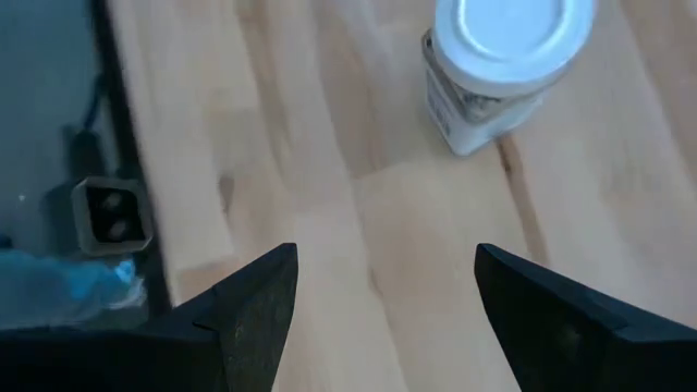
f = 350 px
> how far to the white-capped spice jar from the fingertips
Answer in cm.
About 7.1 cm
